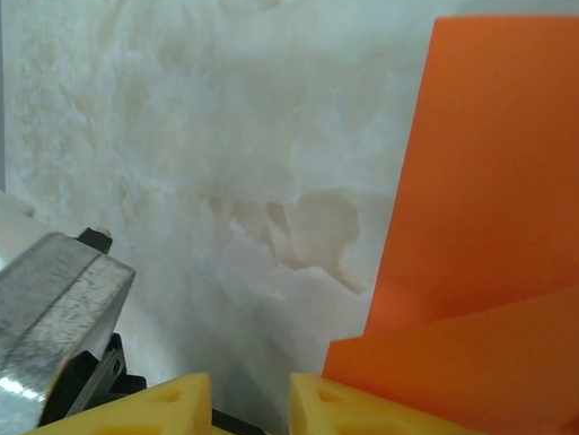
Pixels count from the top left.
(1) Check whether the bright orange paper sheet at (500, 153) sits less than 4.5 cm away from the jaw tips.
Solution: no
